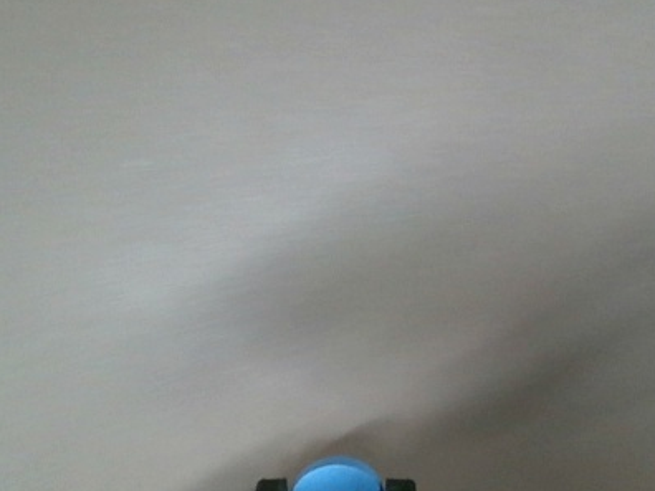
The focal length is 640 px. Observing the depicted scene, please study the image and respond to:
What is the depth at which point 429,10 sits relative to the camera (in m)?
0.187

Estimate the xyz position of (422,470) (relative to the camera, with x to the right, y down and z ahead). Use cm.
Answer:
(2.9, 6.7, 18.7)

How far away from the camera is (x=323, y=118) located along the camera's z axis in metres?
0.190

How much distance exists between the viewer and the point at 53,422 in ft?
0.641

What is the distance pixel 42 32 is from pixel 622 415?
0.206 metres

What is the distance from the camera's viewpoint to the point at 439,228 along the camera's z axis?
0.187m

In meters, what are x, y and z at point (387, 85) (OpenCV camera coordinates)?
(0.018, -0.047, 0.188)

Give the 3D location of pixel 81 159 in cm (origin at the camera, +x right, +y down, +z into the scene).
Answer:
(-7.2, -2.5, 19.5)

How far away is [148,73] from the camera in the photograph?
0.194 metres

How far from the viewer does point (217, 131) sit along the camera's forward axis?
0.192 m

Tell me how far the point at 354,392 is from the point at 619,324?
0.266 ft

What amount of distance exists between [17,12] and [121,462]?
0.136 m

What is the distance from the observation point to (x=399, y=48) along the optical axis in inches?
7.40

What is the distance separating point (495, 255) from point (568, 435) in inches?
2.29

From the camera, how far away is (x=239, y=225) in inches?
7.54

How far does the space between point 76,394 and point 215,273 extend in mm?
56

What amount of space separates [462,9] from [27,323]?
0.158 metres

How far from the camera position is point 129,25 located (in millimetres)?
194
